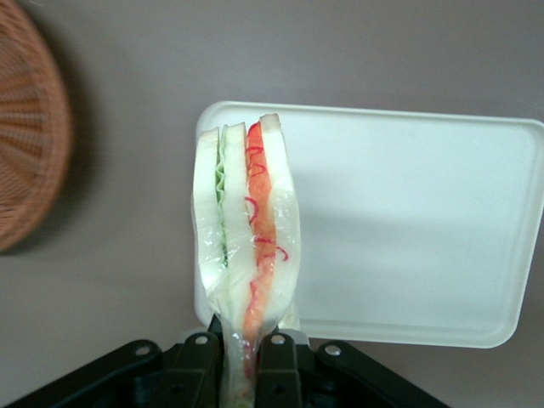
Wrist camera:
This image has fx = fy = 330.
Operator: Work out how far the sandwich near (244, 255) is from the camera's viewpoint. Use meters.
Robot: 0.136 metres
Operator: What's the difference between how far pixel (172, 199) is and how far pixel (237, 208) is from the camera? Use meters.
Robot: 0.228 metres
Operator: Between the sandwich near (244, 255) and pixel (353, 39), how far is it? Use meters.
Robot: 0.292 metres
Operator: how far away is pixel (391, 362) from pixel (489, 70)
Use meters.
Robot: 0.347 metres
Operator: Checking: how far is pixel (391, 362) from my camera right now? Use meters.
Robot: 0.403 metres
